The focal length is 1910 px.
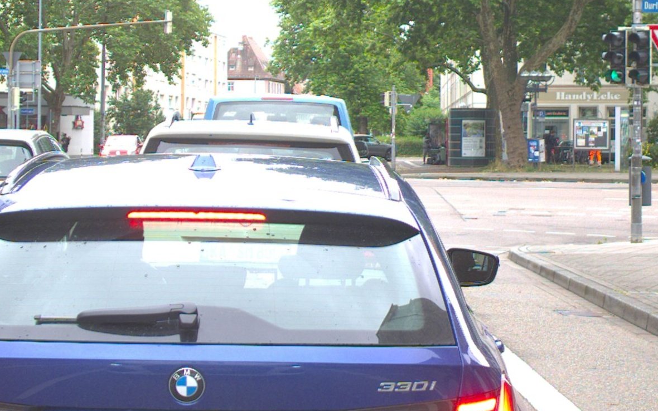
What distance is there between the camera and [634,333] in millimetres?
15554

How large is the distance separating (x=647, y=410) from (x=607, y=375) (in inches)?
57.2

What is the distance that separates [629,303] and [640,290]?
2.50 feet

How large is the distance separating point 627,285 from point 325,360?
1469 cm

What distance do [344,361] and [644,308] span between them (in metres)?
12.3

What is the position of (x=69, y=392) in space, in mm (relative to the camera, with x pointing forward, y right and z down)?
(4330, -588, 421)

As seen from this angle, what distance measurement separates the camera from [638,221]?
111 ft

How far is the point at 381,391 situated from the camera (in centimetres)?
436

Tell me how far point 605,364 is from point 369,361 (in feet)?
30.0

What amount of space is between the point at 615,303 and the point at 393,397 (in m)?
13.9

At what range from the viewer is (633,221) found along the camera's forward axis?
33.7 meters

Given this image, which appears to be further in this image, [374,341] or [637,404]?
[637,404]

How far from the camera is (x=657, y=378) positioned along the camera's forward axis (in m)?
12.5

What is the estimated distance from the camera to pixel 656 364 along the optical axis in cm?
1337

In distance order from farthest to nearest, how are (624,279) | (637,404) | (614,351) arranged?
(624,279) > (614,351) > (637,404)

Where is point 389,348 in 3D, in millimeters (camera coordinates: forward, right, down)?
(4562, 144, 338)

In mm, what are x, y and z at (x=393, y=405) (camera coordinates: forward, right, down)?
(4374, 147, 453)

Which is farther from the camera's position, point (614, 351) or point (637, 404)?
point (614, 351)

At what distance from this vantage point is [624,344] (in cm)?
1460

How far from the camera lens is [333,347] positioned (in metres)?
4.44

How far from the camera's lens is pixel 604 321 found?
54.2 ft

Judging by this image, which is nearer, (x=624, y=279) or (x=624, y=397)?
(x=624, y=397)

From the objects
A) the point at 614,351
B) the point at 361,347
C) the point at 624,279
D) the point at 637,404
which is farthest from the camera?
the point at 624,279
